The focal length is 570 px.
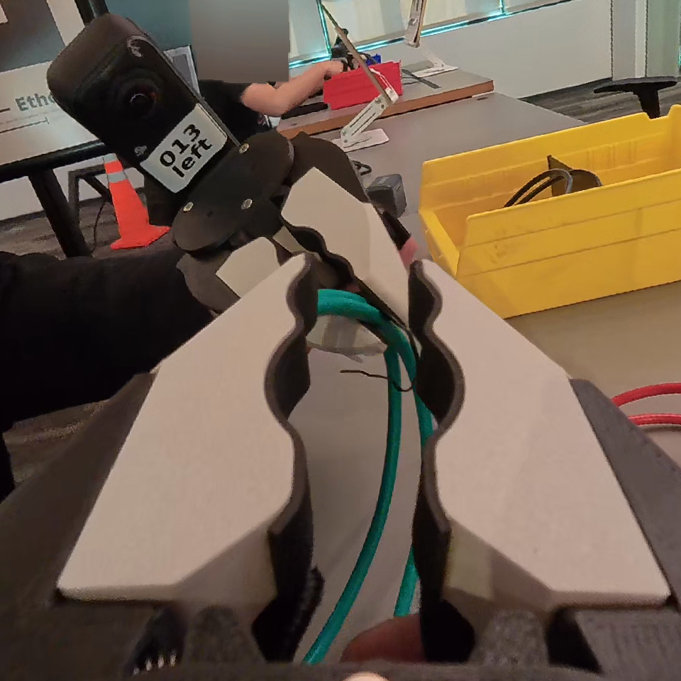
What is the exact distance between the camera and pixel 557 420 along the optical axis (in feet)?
0.279

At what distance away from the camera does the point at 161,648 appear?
64mm

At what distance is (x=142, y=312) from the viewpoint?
40.0cm

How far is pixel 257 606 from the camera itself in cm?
7.5

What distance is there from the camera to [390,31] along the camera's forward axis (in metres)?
4.707

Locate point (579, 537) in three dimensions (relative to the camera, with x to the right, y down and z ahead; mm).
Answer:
(29, 23, 69)

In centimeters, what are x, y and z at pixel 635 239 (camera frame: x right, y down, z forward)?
(23.8, -8.3, 44.5)

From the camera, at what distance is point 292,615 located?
0.911 ft

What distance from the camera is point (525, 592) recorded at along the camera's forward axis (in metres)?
0.064

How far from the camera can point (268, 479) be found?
77mm

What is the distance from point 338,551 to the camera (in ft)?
1.034

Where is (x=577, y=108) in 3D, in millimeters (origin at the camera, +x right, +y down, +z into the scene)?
(1893, -1849, 4364)
